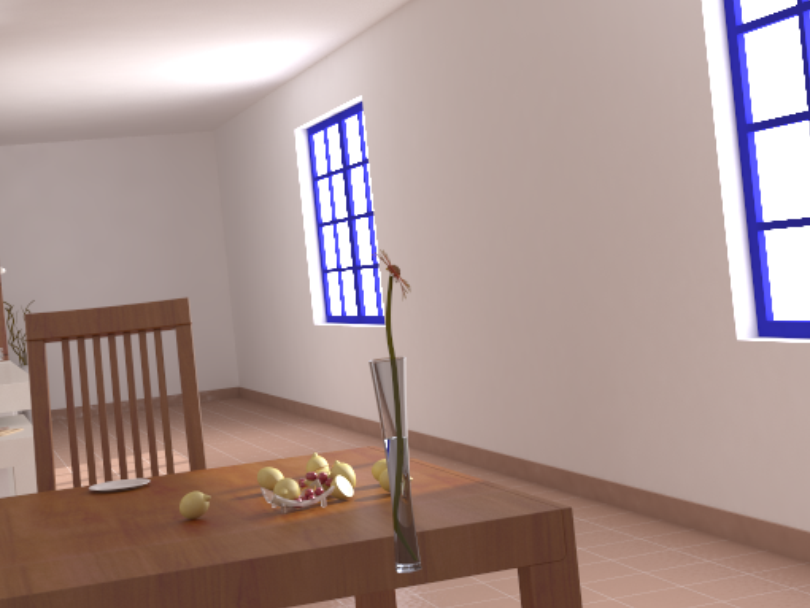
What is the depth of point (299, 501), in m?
2.078
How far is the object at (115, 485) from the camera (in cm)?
250.2
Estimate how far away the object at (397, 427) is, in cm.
158.2
